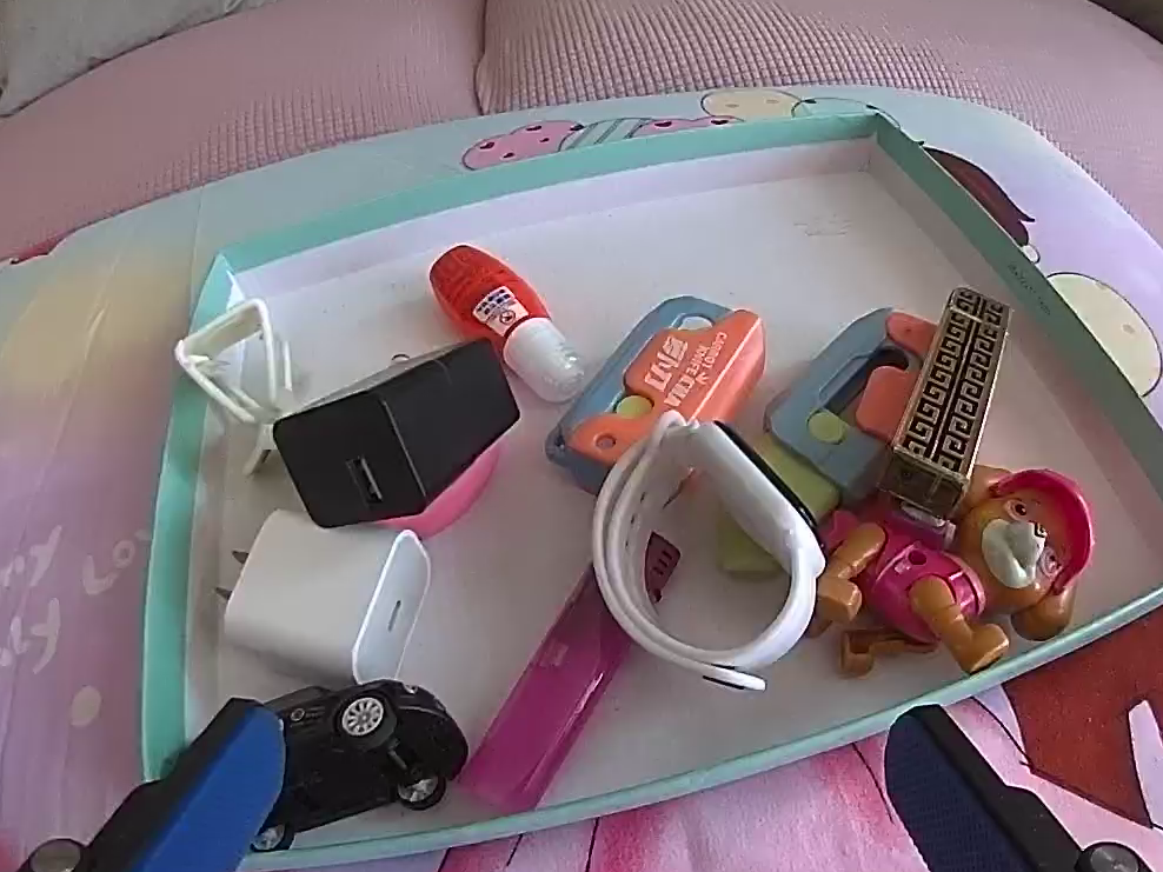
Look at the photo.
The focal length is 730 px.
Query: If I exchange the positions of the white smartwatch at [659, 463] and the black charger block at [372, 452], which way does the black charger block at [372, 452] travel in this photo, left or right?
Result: right
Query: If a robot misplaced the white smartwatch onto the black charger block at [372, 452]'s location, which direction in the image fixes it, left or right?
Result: right
